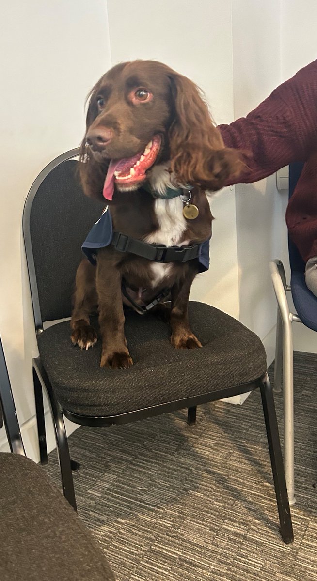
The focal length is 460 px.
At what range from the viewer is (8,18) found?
48.0 inches

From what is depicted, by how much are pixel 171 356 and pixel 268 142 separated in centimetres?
64

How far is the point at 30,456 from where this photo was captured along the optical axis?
145 cm

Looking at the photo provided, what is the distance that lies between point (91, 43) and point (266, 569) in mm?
1596

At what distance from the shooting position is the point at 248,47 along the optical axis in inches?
58.8

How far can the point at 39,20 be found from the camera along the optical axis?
131cm

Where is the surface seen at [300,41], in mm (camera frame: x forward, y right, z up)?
(1692, 520, 915)

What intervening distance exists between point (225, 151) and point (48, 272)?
0.65 metres

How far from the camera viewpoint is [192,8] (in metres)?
1.43

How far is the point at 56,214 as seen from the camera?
129 centimetres

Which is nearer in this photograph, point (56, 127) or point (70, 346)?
point (70, 346)

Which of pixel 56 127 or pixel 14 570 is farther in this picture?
pixel 56 127

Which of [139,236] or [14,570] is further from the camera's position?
[139,236]

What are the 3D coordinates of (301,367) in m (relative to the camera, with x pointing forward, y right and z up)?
(1.92, 0.60, -0.32)

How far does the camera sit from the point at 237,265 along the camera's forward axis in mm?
1625

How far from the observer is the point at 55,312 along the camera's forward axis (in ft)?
4.37

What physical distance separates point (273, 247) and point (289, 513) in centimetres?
109

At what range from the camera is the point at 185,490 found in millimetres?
1305

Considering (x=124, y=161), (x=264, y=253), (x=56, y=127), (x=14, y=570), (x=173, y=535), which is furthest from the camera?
(x=264, y=253)

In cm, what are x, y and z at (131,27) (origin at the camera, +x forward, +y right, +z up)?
(154, -9, 88)

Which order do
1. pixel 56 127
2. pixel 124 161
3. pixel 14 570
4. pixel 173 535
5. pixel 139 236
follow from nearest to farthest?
pixel 14 570, pixel 124 161, pixel 139 236, pixel 173 535, pixel 56 127

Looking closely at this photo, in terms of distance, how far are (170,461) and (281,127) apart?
103cm

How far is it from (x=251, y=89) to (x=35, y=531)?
1457 millimetres
